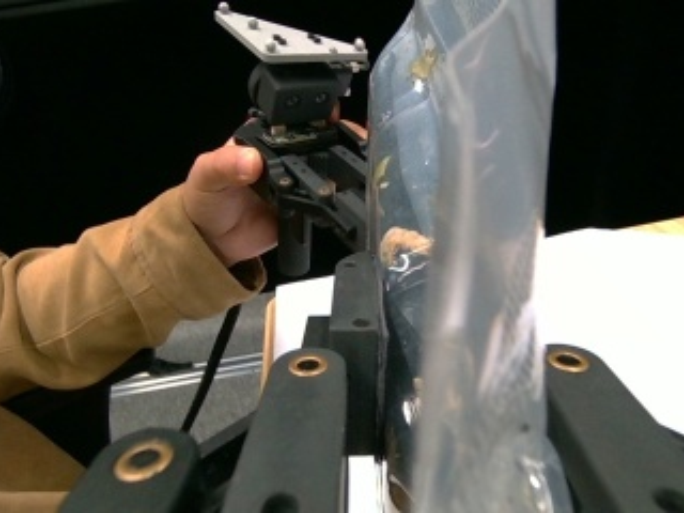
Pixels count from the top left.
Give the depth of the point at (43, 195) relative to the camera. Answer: 1102 millimetres.
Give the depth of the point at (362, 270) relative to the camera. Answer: 103 millimetres.
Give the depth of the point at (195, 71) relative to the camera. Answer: 1012 millimetres.
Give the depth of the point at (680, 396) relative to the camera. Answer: 336 millimetres.
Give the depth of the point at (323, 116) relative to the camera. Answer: 305 millimetres.
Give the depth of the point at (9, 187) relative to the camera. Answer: 1083 millimetres.
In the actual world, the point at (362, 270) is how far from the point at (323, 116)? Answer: 223 millimetres.
